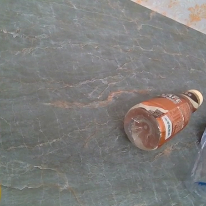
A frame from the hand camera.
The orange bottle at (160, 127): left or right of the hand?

Right

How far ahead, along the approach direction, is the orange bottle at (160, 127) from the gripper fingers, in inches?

Roughly 5.6 in

